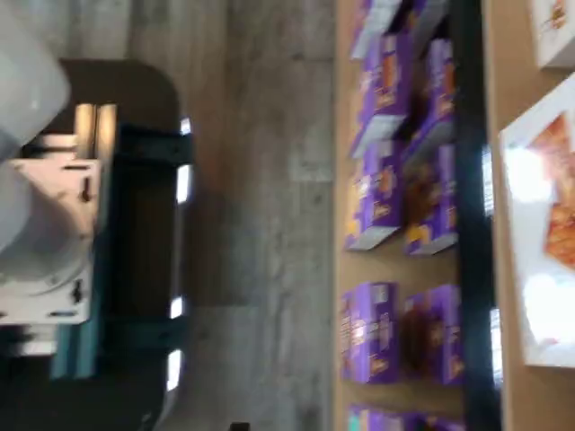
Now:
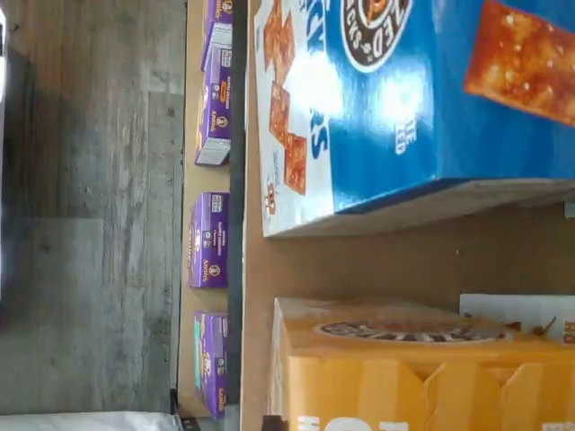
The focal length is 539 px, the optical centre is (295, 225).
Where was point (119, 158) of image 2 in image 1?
[270, 247]
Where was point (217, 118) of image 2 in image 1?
[378, 209]
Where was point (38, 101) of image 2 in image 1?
[199, 196]
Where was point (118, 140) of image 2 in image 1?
[269, 229]
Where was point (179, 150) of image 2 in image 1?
[326, 235]
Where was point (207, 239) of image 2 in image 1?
[372, 333]
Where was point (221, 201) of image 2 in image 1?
[386, 291]
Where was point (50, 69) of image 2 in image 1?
[210, 166]
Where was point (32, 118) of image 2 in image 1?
[194, 211]
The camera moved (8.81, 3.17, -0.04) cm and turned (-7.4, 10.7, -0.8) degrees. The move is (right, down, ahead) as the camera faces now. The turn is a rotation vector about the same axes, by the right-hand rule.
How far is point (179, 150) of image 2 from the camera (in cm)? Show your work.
Match in image 1: (326, 235)
Lens distortion: small
With the camera's turn undone = (326, 235) rotated by (7.4, -10.7, 0.8) degrees = (225, 164)
Disparity in x = 225 - 179 = 46 px
Pixels from centre = 225 - 295 = -70 px
Depth = (focal length * move right - pixels from centre * move ahead) / disparity = (539 * 8.81 - (-70) * (-0.04)) / 46 = (4748.59 - 2.8) / 46 = 4745.79 / 46 = 103.2 cm
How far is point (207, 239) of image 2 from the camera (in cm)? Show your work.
Match in image 1: (372, 333)
Lens distortion: small
With the camera's turn undone = (372, 333) rotated by (7.4, -10.7, 0.8) degrees = (269, 262)
Disparity in x = 269 - 207 = 62 px
Pixels from centre = 269 - 295 = -26 px
Depth = (focal length * move right - pixels from centre * move ahead) / disparity = (539 * 8.81 - (-26) * (-0.04)) / 62 = (4748.59 - 1.04) / 62 = 4747.55 / 62 = 76.6 cm
